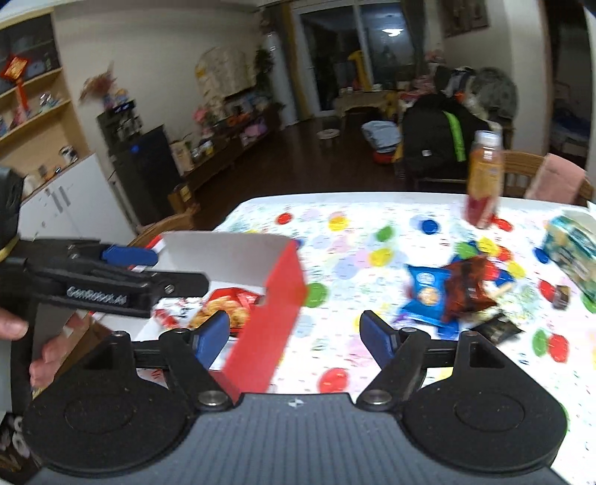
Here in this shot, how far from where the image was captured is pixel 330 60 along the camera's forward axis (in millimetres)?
3949

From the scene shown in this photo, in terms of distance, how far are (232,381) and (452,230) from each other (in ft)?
1.508

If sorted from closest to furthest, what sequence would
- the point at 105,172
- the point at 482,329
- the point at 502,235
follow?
the point at 482,329 → the point at 502,235 → the point at 105,172

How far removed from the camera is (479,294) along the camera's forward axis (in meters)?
0.297

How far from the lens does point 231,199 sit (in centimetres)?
253.8

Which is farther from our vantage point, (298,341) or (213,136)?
(213,136)

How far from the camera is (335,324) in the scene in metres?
0.378

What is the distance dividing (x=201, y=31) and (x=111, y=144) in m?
2.081

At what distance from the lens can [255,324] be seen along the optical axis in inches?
11.36

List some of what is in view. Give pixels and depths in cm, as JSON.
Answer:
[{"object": "blue packet", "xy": [426, 295], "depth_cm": 33.6}]

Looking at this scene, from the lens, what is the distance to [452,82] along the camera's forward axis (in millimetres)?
2193

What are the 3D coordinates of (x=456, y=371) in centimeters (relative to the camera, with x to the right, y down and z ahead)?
(4.4, 3.3, 6.1)

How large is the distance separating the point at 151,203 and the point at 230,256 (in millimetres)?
2035

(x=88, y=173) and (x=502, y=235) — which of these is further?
(x=88, y=173)

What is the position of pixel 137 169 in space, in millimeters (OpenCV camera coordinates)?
(-1262, -638, 1923)

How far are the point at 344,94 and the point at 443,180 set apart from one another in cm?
251.4

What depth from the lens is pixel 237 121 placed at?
3.355m

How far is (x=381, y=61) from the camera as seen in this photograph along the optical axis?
12.143 feet
